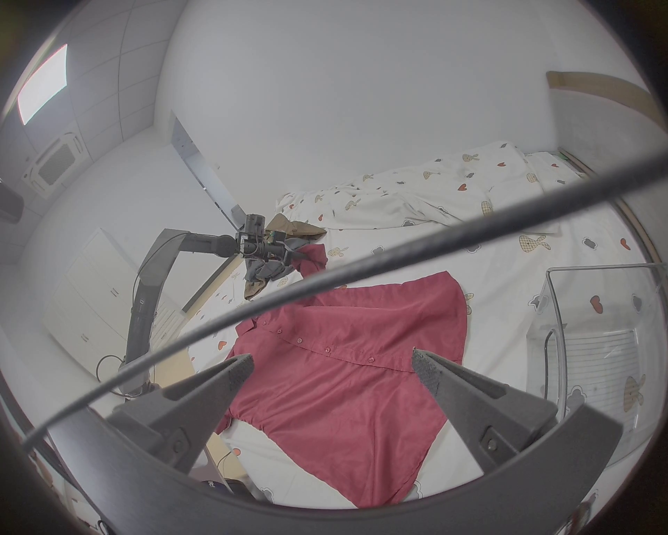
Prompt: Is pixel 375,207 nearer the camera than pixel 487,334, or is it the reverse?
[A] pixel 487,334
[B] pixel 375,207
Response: [A] pixel 487,334

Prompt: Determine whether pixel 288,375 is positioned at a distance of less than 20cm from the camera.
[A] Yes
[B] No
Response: [B] No

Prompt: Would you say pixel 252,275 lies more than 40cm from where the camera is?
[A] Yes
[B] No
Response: [A] Yes

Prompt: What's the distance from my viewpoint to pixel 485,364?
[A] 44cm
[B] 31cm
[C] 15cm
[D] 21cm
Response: [D] 21cm

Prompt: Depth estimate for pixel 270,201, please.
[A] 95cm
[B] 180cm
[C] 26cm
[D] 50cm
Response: [B] 180cm

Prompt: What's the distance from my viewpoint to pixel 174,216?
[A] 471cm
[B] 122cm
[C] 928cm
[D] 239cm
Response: [D] 239cm

